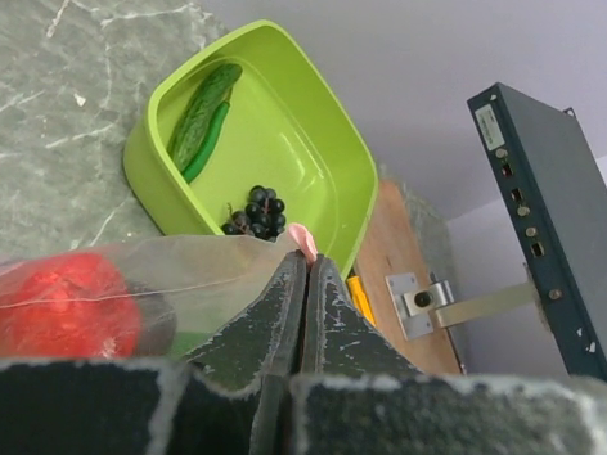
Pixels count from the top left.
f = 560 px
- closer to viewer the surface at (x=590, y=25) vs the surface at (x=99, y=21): the surface at (x=99, y=21)
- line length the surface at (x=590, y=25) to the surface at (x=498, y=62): 14 cm
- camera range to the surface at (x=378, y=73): 84 cm
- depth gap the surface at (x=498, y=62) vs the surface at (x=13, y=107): 34 cm
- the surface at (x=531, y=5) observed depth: 73 cm
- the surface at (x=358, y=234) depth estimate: 68 cm
